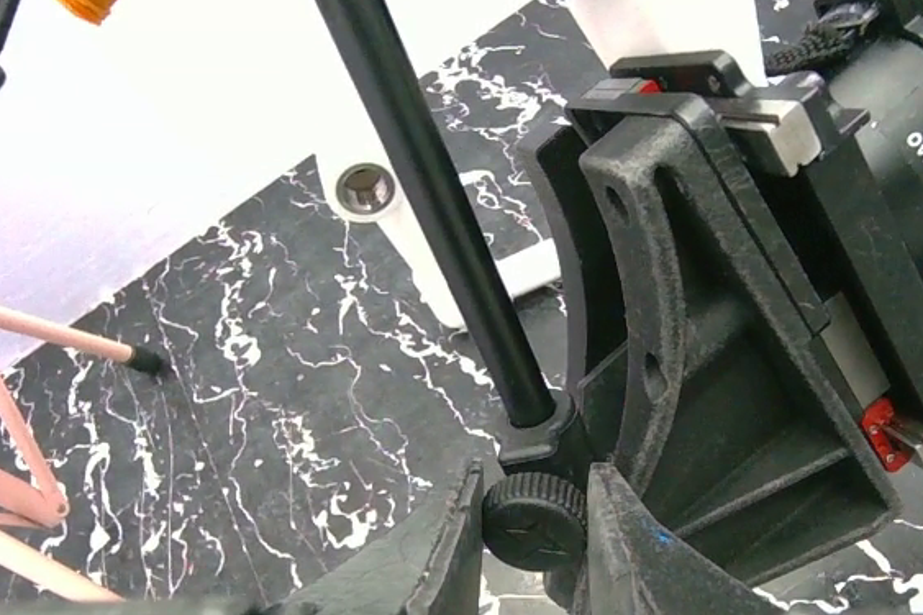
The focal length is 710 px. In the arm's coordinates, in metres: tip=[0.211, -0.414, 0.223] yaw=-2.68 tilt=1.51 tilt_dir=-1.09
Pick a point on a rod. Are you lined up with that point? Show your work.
Rod: at (495, 318)
Spot straight below the gripper: (536, 476)
Gap right in the picture ≈ 0.001 m
Gap up in the picture ≈ 0.017 m
Picture right, in the arm's axes = (cos(yaw), sin(yaw)) = (cos(-2.68), sin(-2.68)) = (-0.895, -0.445)
Picture up, in the arm's axes = (-sin(yaw), cos(yaw)) = (0.445, -0.895)
Move = gap right · picture right + gap up · picture up = 0.001 · (-0.895, -0.445) + 0.017 · (0.445, -0.895) = (0.007, -0.016) m
Target = tip + move = (0.211, -0.414) + (0.007, -0.016) = (0.218, -0.430) m
Distance to move = √(0.007² + (-0.016)²) = 0.017 m
Lined up (within 0.02 m)? 0.017 < 0.02, so yes
